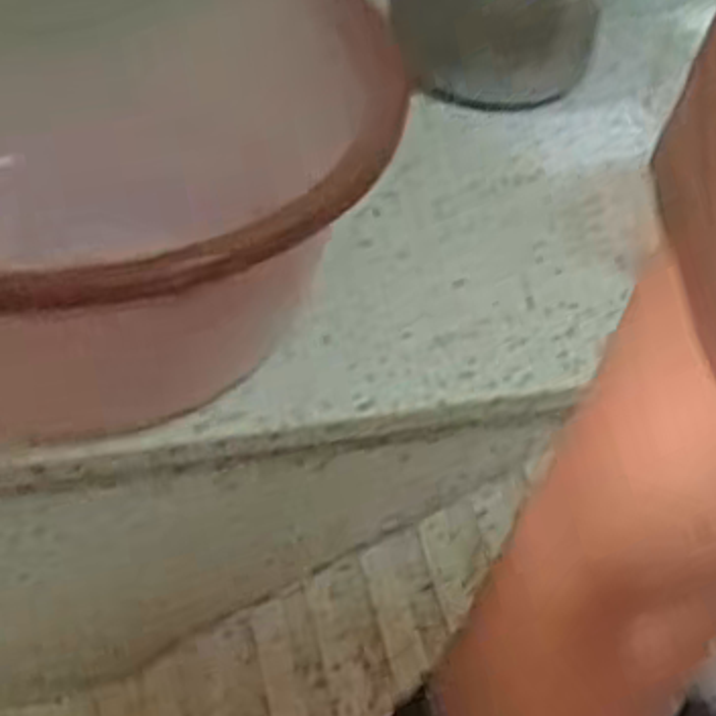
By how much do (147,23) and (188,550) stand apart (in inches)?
10.98

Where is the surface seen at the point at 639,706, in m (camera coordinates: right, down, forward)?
(0.091, 0.113, 0.403)

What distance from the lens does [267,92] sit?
0.755 metres

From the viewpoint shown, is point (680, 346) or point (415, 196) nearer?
point (680, 346)

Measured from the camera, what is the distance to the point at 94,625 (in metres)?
0.663

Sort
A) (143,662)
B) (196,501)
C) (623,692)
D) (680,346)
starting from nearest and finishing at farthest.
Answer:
(680,346)
(623,692)
(196,501)
(143,662)

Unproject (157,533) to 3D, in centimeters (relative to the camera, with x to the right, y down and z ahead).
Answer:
(-9.9, 8.7, 63.4)

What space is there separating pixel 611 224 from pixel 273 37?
0.707 ft

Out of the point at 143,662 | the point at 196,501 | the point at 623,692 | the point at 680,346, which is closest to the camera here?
the point at 680,346

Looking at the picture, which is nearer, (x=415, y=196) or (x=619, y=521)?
(x=619, y=521)

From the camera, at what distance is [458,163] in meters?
0.734

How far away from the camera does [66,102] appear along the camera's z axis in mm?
734

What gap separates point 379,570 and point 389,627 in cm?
3.3

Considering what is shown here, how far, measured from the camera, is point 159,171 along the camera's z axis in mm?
752

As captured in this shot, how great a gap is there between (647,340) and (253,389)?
29.0 cm

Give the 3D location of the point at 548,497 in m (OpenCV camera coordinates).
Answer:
(0.058, 0.042, 0.383)

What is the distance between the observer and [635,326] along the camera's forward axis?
35.1cm

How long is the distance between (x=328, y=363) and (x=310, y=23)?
0.220 meters

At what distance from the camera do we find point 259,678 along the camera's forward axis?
664mm

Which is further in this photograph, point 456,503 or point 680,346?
point 456,503

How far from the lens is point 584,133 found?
78.0 cm

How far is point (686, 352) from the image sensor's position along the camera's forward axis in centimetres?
33.4

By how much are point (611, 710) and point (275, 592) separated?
1.010 ft
